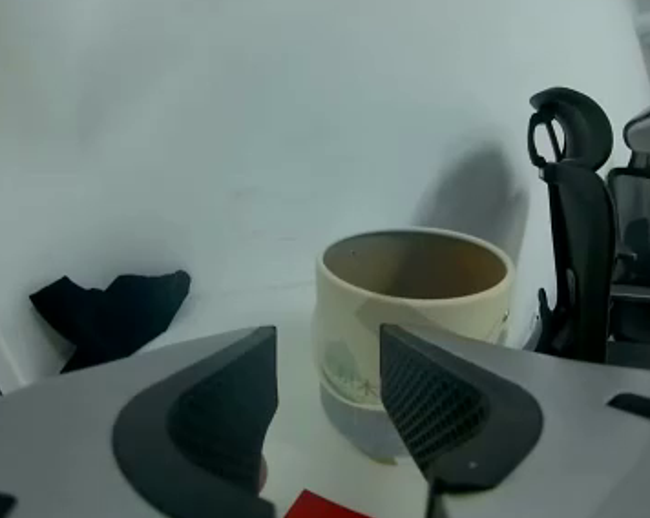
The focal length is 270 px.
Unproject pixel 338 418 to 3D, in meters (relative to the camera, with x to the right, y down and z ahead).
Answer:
(0.012, 0.153, 0.256)

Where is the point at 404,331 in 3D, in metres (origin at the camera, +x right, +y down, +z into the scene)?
(0.028, 0.026, 0.098)

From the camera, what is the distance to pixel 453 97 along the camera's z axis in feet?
1.80

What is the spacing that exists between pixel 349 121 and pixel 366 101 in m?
0.06

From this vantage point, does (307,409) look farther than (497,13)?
No

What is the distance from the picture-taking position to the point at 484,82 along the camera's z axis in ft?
1.85

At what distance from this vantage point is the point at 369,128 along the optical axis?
51.5 cm

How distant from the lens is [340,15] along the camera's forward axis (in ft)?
1.33

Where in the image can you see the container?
(450, 305)

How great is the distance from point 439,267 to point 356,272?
0.323 ft

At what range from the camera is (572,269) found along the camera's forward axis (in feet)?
1.92

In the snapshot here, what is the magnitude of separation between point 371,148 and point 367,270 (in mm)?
310

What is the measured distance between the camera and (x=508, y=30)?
20.82 inches

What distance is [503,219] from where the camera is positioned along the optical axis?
74.3 cm

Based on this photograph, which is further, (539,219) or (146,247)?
(539,219)

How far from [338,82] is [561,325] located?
2.698 feet

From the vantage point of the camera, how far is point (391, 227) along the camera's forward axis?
24.19 inches
